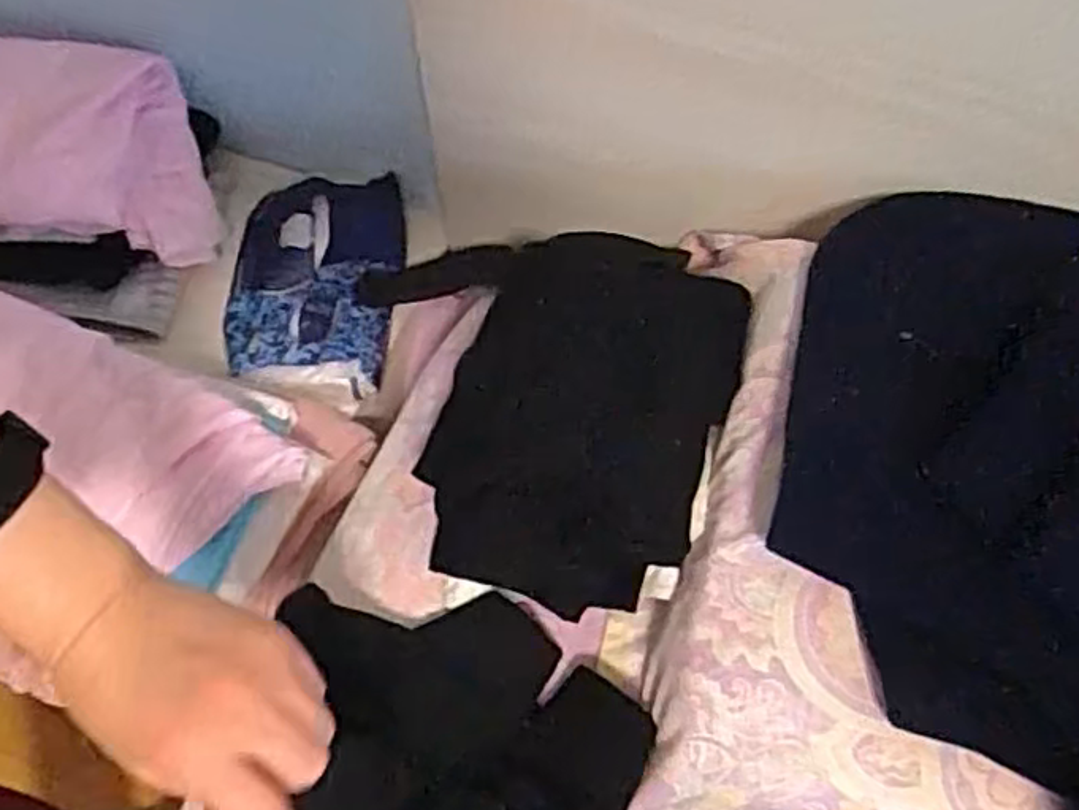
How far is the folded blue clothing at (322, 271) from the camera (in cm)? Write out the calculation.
Edge pixels: (314, 177), (314, 385)
Actual span ≈ 16.7 cm
Span in pixels = 385 - 177 = 208 px
Focal length ≈ 960 px
Depth = focal length × actual span / span in pixels = 960 × 16.7 / 208 = 77.1 cm
